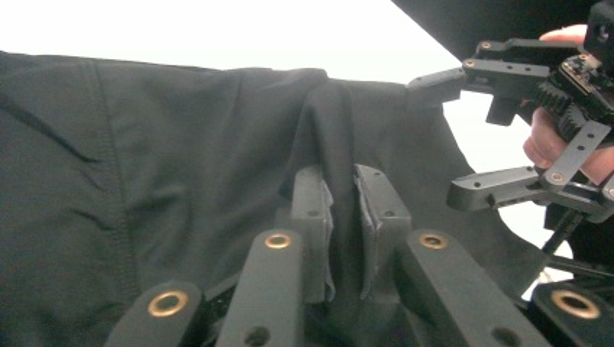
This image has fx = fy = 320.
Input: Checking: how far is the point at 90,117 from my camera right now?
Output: approx. 14.2cm
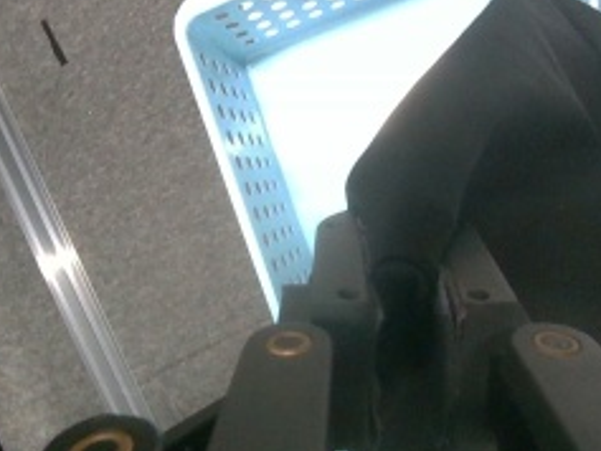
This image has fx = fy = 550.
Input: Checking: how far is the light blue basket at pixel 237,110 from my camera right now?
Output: approx. 32.4cm
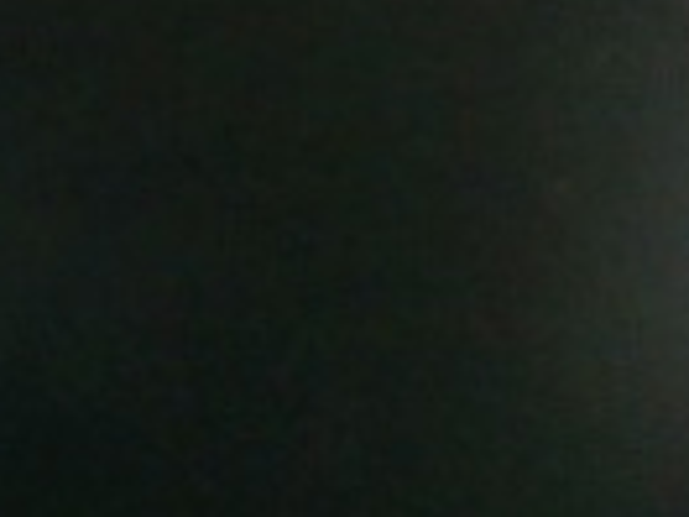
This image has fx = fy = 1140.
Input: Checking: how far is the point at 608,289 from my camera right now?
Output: approx. 6.3cm
